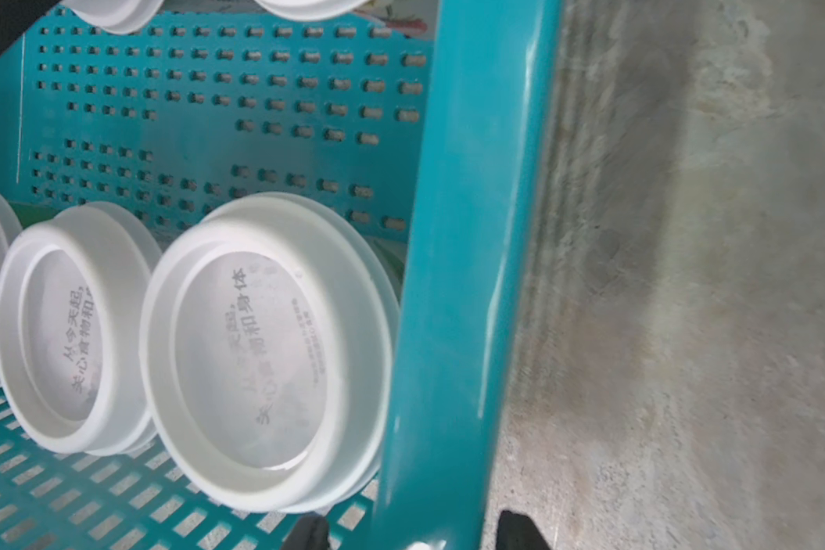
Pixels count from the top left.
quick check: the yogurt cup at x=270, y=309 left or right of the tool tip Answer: Left.
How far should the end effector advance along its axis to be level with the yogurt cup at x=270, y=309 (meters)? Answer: 0.047 m.
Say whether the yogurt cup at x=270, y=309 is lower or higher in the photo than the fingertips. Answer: Higher.
